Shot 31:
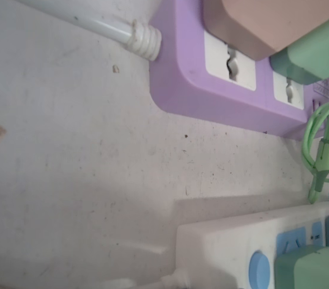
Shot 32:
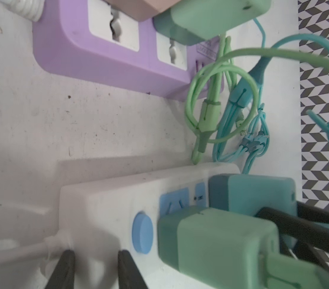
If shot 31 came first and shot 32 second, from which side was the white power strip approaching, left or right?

right

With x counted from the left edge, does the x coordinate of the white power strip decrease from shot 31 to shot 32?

yes

